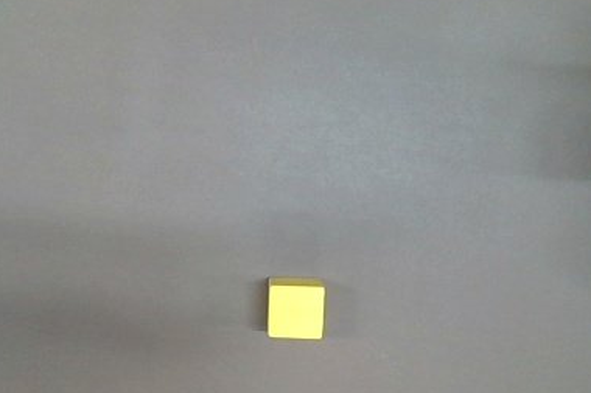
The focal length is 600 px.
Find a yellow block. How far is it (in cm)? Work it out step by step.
Location: (296, 309)
Edges: (296, 278), (296, 339)
Size in the image = 339 - 278 = 61 px
Actual size ≈ 5.6 cm
Distance from the camera = focal length · actual size / size in the image = 600 · 5.6 / 61 = 55.1 cm
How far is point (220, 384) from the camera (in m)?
0.615
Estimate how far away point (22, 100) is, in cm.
57.6
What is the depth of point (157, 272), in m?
0.599
